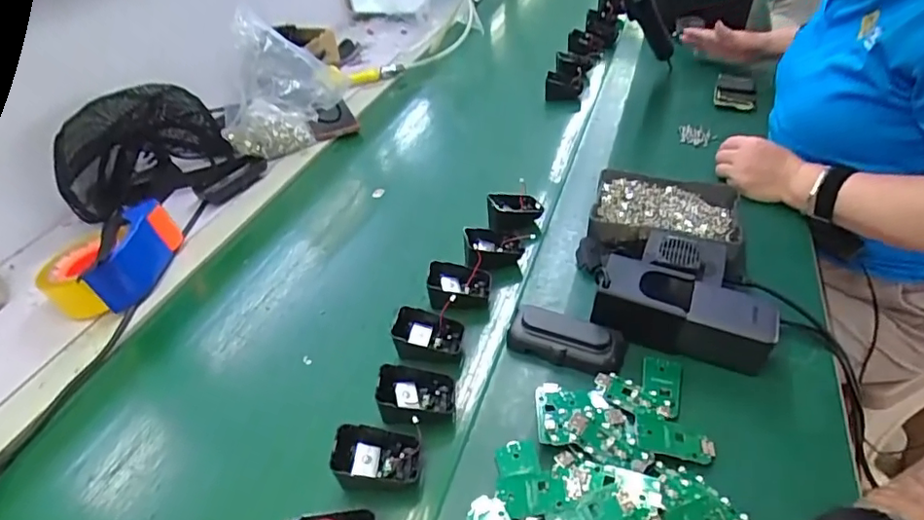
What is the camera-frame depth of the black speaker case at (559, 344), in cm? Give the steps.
Opposite edges: (510, 324), (623, 359)
Physical span parallel to the image plane ≈ 11.2 cm
Apparent span = √((623 − 510)² + (359 − 324)²) = 118 px
Focal length ≈ 550 px
Distance from the camera = focal length × physical span ÷ apparent span = 550 × 11.2 ÷ 118 = 52.2 cm
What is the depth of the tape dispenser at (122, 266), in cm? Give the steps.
Opposite edges: (56, 307), (177, 224)
Physical span parallel to the image plane ≈ 17.5 cm
Apparent span = √((177 − 56)² + (307 − 224)²) = 147 px
Distance from the camera = focal length × physical span ÷ apparent span = 550 × 17.5 ÷ 147 = 65.5 cm
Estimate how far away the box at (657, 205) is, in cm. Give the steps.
Opposite edges: (589, 216), (737, 219)
Physical span parallel to the image plane ≈ 17.3 cm
Apparent span = √((737 − 589)² + (219 − 216)²) = 148 px
Distance from the camera = focal length × physical span ÷ apparent span = 550 × 17.3 ÷ 148 = 64.3 cm
